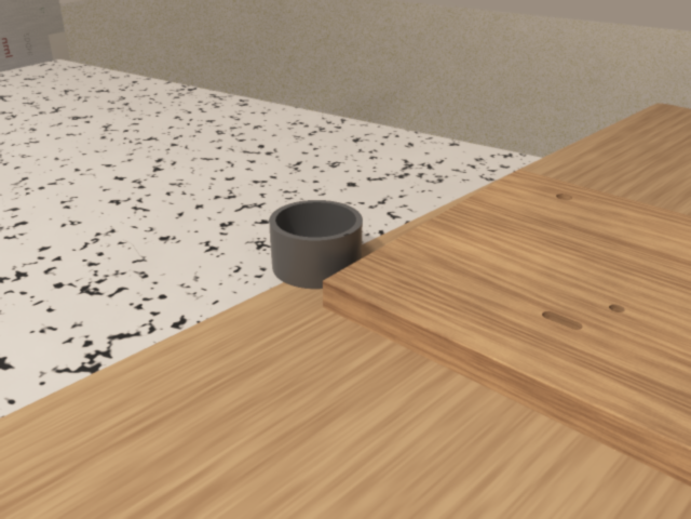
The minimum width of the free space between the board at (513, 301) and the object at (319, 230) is 5 millimetres.
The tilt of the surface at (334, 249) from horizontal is 90 degrees.
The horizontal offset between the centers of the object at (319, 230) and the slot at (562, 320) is 117 millimetres.
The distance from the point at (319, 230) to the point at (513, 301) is 107 millimetres.
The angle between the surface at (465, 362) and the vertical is 0 degrees.
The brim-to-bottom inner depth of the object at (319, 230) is 23 millimetres.
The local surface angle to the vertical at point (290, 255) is 1 degree.
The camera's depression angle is 29 degrees.
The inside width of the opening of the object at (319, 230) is 37 millimetres.
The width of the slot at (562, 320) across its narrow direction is 6 millimetres.
